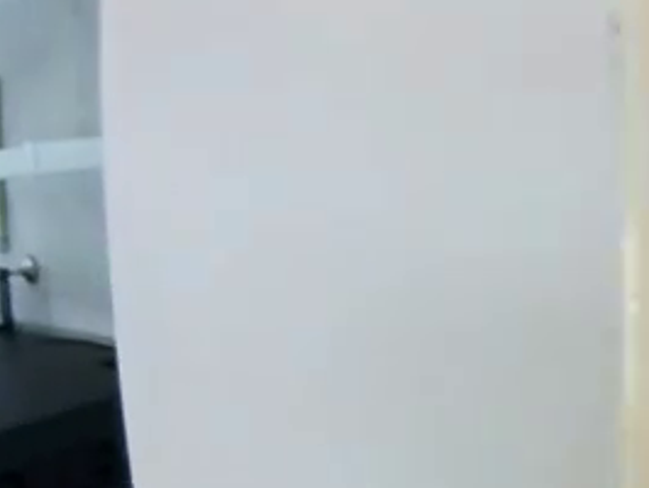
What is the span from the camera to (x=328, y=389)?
0.410 m

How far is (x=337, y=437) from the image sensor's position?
16.15 inches

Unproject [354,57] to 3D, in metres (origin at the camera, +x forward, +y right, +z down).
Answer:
(0.374, 0.011, -0.080)

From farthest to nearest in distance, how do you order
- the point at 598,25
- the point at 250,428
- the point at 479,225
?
the point at 250,428
the point at 479,225
the point at 598,25

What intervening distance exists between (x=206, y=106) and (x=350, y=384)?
0.159 metres

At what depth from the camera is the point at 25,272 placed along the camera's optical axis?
7.438ft

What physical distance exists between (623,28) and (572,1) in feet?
0.073

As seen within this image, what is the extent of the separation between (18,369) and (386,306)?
5.070 ft

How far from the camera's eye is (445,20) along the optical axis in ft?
1.114

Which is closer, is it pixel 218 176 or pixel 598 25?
pixel 598 25

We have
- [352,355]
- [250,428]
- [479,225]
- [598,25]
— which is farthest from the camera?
[250,428]

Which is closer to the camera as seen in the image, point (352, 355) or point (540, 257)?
point (540, 257)

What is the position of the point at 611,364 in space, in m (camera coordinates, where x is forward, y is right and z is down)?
(0.306, 0.103, 0.043)

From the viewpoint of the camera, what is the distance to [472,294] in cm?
34.7

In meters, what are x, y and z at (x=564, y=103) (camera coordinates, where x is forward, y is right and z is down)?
(0.308, 0.084, -0.052)

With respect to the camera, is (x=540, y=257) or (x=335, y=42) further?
(x=335, y=42)

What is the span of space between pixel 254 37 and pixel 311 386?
0.168 metres

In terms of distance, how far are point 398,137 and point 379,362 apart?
98 mm

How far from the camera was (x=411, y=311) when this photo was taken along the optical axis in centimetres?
36.9

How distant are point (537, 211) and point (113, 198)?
281 mm

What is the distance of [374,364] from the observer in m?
0.388

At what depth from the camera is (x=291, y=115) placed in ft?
1.326

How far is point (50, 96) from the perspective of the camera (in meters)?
2.035
